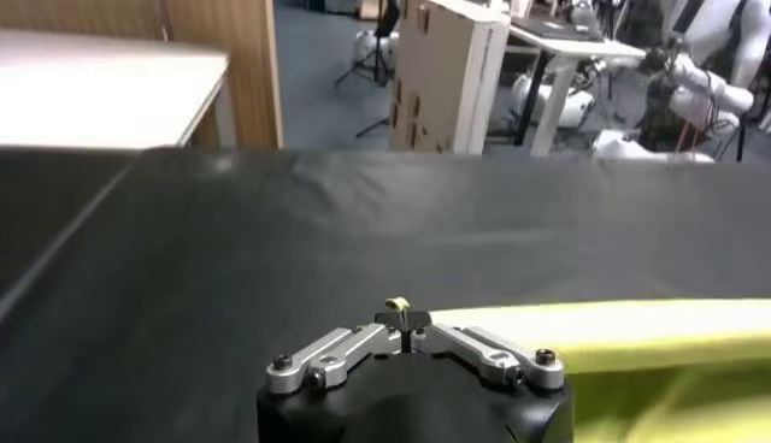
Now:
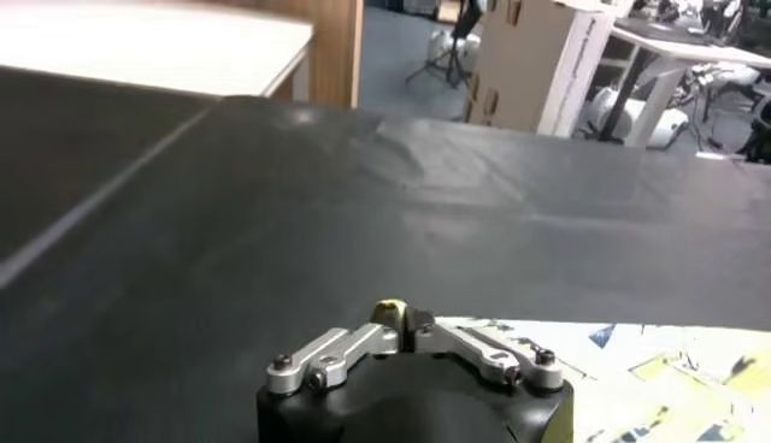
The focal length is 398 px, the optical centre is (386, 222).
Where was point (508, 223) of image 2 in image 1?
[413, 248]
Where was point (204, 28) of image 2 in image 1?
[113, 67]
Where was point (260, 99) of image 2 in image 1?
[177, 150]
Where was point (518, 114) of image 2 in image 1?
[439, 117]
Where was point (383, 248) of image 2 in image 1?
[304, 289]
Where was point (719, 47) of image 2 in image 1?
[603, 42]
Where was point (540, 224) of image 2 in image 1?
[439, 245]
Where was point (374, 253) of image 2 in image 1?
[296, 295]
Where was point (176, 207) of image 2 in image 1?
[108, 278]
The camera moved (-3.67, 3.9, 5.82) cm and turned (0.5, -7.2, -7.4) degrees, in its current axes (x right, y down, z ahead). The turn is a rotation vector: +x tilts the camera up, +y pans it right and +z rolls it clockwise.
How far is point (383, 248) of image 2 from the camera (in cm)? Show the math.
Match in image 1: (304, 289)
Lens distortion: small
Corrected for the turn = (304, 289) rotated by (-0.5, 7.2, 7.4) degrees = (347, 284)
Disparity in x = 347 - 383 = -36 px
Pixels from centre = 347 - 386 = -39 px
Depth = (focal length * move right - pixels from centre * move ahead) / disparity = (398 * (-3.67) - (-39) * 5.82) / (-36) = (-1460.66 - (-226.98)) / (-36) = -1233.68 / (-36) = 34.3 cm
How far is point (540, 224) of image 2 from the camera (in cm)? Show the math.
Match in image 1: (439, 245)
Lens distortion: small
Corrected for the turn = (439, 245) rotated by (-0.5, 7.2, 7.4) degrees = (487, 259)
Disparity in x = 487 - 540 = -53 px
Pixels from centre = 487 - 386 = 101 px
Depth = (focal length * move right - pixels from centre * move ahead) / disparity = (398 * (-3.67) - 101 * 5.82) / (-53) = (-1460.66 - 587.82) / (-53) = -2048.48 / (-53) = 38.7 cm
